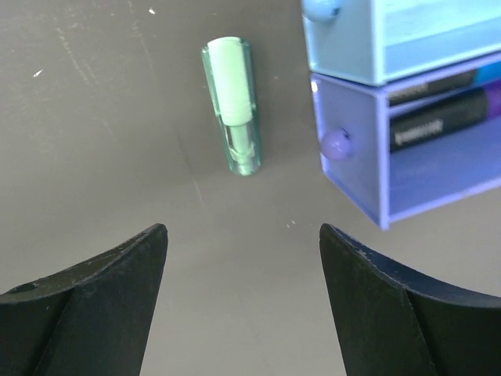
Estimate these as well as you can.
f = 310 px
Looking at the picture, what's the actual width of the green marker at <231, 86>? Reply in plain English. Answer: Looks like 2.6 centimeters.
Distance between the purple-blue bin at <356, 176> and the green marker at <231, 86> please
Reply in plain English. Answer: Straight line: 8.9 centimeters.
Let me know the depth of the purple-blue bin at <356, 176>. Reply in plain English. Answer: The depth is 17.7 centimeters.
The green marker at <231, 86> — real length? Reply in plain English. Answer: Somewhere around 8.5 centimeters.
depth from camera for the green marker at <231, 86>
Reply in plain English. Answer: It's 17.8 centimeters away.
